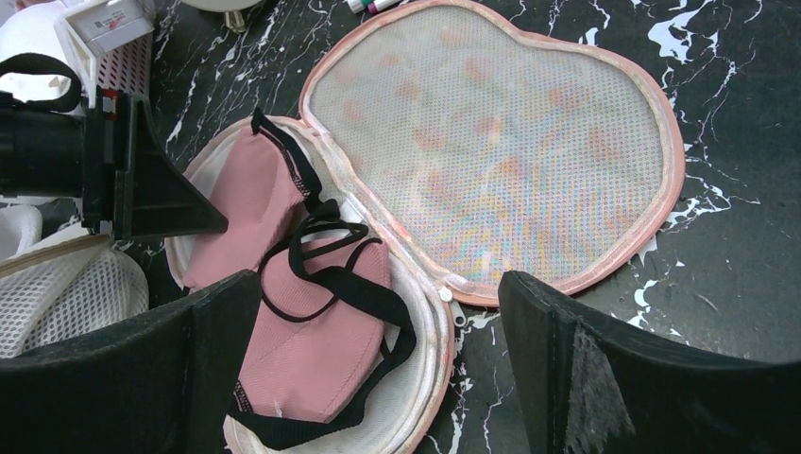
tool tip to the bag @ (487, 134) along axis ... 16.5 centimetres
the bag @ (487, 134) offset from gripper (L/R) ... 7.5 centimetres to the right
